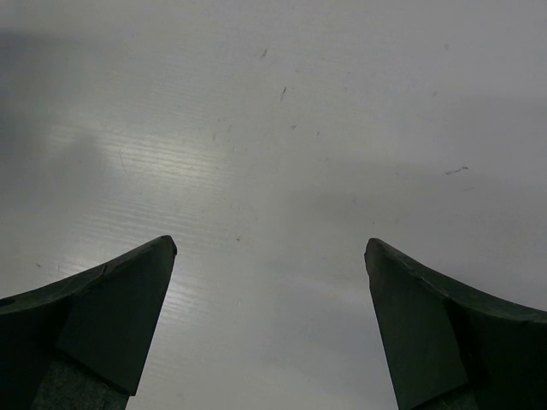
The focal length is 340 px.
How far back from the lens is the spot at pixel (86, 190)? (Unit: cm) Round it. 27 centimetres.
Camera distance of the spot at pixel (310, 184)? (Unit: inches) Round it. 10 inches.
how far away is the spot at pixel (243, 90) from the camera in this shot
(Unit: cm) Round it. 27 centimetres.
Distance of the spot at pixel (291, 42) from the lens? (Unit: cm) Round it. 27 centimetres.
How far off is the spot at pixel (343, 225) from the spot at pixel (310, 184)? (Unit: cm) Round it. 4 centimetres.
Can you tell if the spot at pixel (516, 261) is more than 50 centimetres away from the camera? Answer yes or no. No.
